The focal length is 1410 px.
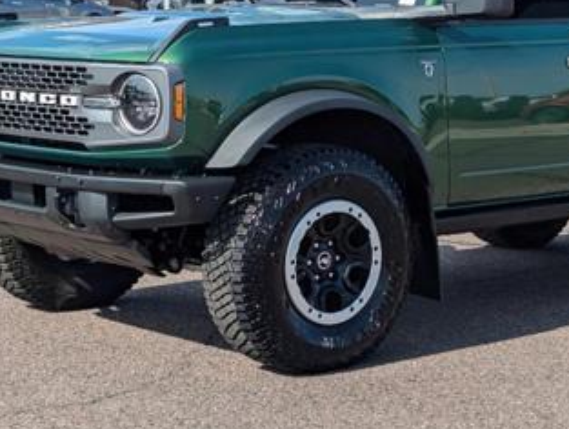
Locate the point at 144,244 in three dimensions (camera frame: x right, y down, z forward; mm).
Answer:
(-562, 120, 5757)

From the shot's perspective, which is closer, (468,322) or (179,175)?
(179,175)

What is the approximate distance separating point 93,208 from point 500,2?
76.2 inches

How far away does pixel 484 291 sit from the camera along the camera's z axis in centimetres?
770

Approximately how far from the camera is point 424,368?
6.12 m

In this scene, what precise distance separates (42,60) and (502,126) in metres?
2.09

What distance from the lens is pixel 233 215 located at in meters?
5.72

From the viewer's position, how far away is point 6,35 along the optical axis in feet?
20.8

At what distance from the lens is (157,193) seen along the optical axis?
551 centimetres

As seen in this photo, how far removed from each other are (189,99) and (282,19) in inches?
25.9

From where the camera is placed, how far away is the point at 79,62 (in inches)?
227

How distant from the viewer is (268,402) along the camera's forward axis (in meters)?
5.61

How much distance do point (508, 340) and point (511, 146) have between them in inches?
36.0

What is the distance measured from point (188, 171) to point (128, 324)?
1.49m

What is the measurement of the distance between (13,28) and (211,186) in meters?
1.51

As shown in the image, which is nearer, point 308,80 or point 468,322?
point 308,80

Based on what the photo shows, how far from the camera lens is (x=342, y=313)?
5.95 m

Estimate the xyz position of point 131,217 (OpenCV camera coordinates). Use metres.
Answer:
(-0.59, 0.01, 5.58)

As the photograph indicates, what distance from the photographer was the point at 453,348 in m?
6.46

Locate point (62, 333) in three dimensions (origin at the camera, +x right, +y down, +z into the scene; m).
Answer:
(-1.03, 0.56, 6.74)
